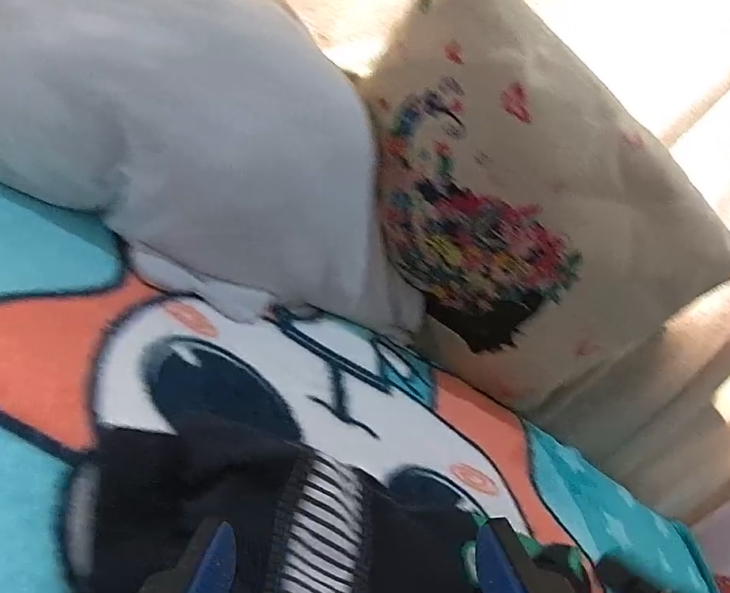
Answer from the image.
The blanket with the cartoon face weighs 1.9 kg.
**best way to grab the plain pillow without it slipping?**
pinch a corner or edge firmly

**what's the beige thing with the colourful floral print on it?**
It's a pillow or cushion.

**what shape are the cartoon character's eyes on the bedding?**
They're oval.

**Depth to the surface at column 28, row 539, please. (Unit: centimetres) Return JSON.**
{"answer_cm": 13.0}

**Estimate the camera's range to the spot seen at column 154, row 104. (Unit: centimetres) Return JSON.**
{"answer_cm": 25.6}

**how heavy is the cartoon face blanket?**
It weighs 1.9 kg.

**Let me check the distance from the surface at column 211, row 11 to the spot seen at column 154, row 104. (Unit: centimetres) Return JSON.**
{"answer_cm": 7.3}

